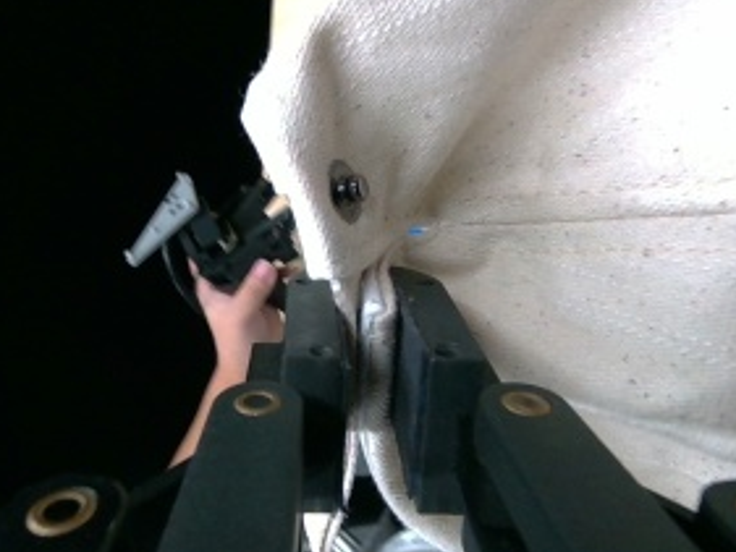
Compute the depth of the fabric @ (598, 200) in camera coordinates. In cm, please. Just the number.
12.1
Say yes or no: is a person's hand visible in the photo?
Yes, a person's hand is visible.
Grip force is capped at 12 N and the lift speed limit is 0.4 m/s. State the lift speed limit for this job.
0.4 m/s
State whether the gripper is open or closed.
The gripper is closed on the item between its jaws.
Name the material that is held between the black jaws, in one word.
Fabric
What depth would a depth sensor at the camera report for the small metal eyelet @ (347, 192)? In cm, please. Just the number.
9.3
